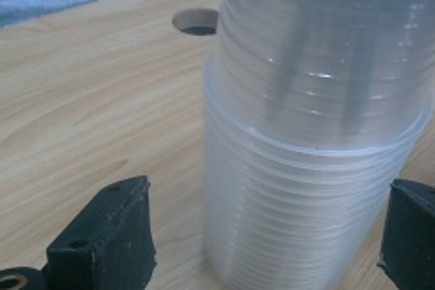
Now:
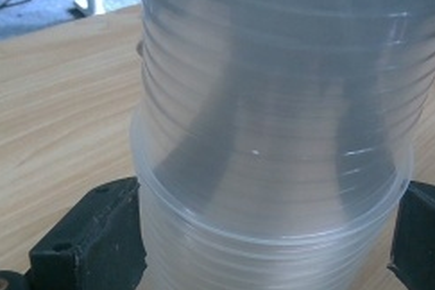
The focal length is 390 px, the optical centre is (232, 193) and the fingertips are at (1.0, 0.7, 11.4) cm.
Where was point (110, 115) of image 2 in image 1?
[152, 82]
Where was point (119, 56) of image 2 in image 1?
[156, 29]
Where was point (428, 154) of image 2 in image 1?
out of view
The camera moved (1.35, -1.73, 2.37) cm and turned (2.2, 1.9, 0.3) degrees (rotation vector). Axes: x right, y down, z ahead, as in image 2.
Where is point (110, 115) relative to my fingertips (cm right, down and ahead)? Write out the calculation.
In image 1: (152, 82)
Lens distortion: small
Without the rotation = (152, 82) rotated by (-2.2, -1.9, -0.3) degrees = (139, 98)
Parallax in x = 139 − 110 = 29 px
Pixels from centre = 139 − 232 = -93 px
Depth = (focal length × move right − pixels from centre × move ahead) ÷ parallax = (390 × 1.35 − (-93) × 2.37) ÷ 29 = (526.5 − (-220.41)) ÷ 29 = 746.91 ÷ 29 = 25.8 cm
Right of the camera = (x − centre x) × depth ÷ focal length = (110 − 232) × 25.8 ÷ 390 = -8.1 cm
Down from the camera = (y − centre y) × depth ÷ focal length = (115 − 193) × 25.8 ÷ 390 = -5.2 cm
Offset = (right, down, depth) − fingertips = (-8.1, -5.2, 25.8) − (1.0, 0.7, 11.4) = (-9.1, -5.9, 14.4) cm
Is that point where the fingertips would close? no
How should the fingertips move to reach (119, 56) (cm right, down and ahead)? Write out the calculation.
In image 1: (156, 29)
Lens distortion: small
Without the rotation = (156, 29) rotated by (-2.2, -1.9, -0.3) degrees = (143, 46)
Parallax in x = 143 − 119 = 24 px
Pixels from centre = 143 − 232 = -89 px
Depth = (focal length × move right − pixels from centre × move ahead) ÷ parallax = (390 × 1.35 − (-89) × 2.37) ÷ 24 = (526.5 − (-210.93)) ÷ 24 = 737.43 ÷ 24 = 30.7 cm
Right of the camera ≈ -9.0 cm
Down from the camera ≈ -10.9 cm
Offset = (right, down, depth) − fingertips = (-9.0, -10.9, 30.7) − (1.0, 0.7, 11.4) = (-10.0, -11.6, 19.3) cm
Is that point where the fingertips would close? no
